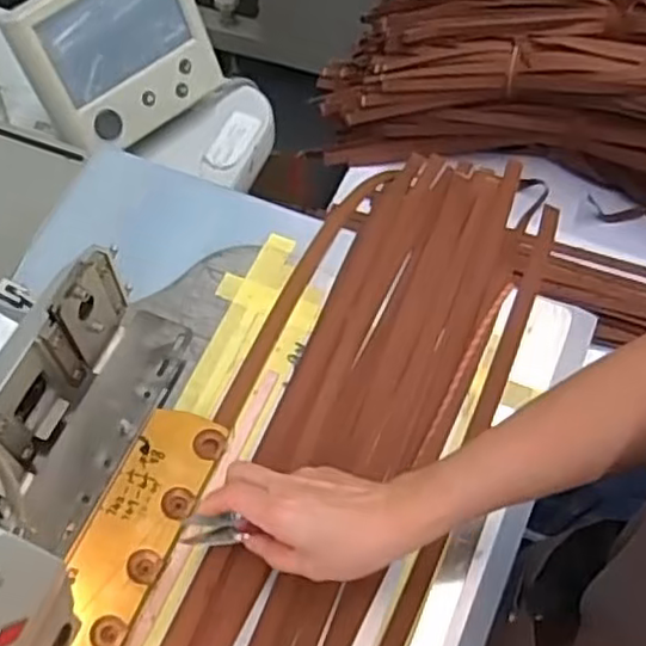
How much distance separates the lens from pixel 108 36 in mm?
835

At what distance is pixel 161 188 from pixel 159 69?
21.5cm

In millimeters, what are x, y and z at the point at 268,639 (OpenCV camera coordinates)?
(-38, 221, 527)

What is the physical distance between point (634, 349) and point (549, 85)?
0.707 meters

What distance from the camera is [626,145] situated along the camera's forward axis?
1077 millimetres

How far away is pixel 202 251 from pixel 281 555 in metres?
0.319

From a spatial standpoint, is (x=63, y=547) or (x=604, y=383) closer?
(x=604, y=383)

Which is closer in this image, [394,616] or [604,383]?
[604,383]

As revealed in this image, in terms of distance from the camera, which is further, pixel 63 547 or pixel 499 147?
pixel 499 147

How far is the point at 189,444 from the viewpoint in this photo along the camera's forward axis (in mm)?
569

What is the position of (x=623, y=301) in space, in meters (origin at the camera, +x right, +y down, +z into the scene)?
(0.401, -0.027, 1.076)

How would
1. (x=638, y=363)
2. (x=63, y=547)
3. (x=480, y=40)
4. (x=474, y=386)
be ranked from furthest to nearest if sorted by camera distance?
(x=480, y=40) > (x=474, y=386) > (x=63, y=547) > (x=638, y=363)

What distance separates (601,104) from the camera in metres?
1.062

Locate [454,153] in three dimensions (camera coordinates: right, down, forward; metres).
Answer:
(0.190, -0.245, 1.175)

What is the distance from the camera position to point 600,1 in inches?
44.64

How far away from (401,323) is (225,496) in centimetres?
23.9

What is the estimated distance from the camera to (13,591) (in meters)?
0.331

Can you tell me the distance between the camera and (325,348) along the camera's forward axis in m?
0.651

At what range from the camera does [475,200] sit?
2.441 feet

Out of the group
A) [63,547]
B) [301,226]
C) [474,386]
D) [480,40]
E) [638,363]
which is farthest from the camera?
[480,40]

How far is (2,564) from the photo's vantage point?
0.323 m

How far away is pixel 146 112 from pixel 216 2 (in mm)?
1181

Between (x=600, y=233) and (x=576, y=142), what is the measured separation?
0.130 metres
